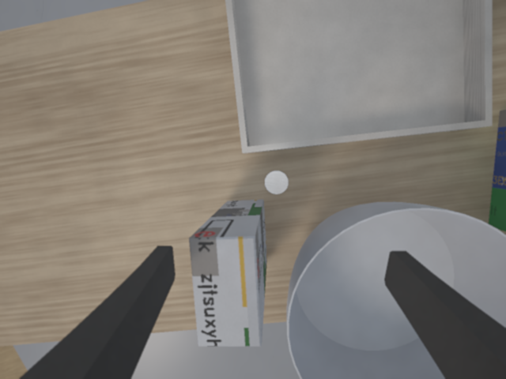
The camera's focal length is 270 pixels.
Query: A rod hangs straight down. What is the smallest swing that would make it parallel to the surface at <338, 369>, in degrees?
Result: 10 degrees
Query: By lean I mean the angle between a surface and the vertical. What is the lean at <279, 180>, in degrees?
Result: 90 degrees
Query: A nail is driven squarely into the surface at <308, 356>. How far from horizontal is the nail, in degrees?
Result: 7 degrees
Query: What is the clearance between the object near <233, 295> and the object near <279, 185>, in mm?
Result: 8mm
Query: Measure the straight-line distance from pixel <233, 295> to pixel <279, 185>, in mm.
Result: 108mm
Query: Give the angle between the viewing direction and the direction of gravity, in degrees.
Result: 8 degrees
